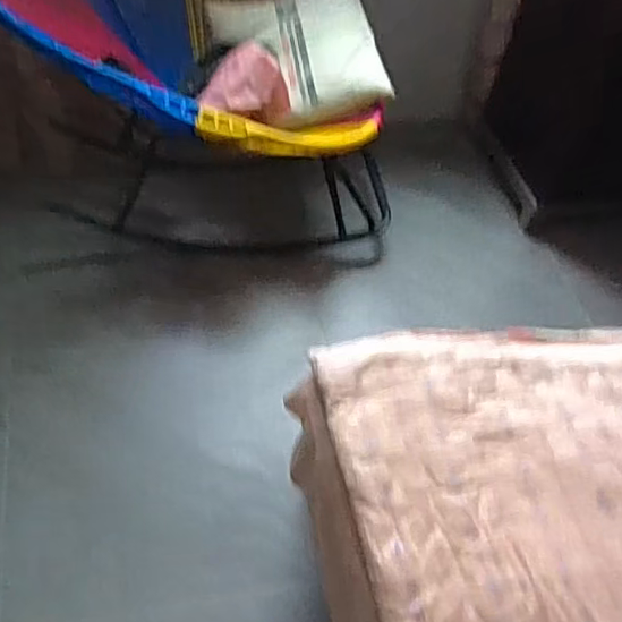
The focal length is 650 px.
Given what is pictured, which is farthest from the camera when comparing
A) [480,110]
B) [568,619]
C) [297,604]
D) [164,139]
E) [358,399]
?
[480,110]

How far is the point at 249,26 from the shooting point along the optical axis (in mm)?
1867

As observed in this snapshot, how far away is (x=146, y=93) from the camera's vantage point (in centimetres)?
139.2

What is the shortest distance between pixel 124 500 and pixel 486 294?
4.074 ft

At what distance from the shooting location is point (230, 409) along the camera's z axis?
162.3 centimetres

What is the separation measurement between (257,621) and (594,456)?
30.09 inches

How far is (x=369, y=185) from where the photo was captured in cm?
208.4

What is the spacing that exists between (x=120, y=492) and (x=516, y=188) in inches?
62.06

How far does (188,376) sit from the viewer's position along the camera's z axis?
165.9 cm

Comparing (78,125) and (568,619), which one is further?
(78,125)

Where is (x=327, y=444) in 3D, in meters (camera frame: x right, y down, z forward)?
(0.026, 0.209, 0.993)

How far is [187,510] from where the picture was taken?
1445mm

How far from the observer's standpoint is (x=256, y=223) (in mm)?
1951

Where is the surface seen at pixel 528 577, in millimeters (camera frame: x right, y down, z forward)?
(293, 358, 847)

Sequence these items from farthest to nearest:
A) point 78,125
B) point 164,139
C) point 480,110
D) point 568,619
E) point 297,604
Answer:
point 480,110
point 78,125
point 164,139
point 297,604
point 568,619

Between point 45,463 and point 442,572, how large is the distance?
98.0cm

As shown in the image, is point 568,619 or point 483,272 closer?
point 568,619

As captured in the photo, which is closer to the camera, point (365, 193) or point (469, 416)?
point (469, 416)

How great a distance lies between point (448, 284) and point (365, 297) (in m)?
0.278

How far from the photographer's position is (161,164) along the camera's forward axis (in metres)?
1.803

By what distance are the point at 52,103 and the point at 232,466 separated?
1.235m

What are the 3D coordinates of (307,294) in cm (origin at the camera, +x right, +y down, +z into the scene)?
(-1.0, -4.7, 193.3)

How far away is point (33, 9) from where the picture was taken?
1.623 meters
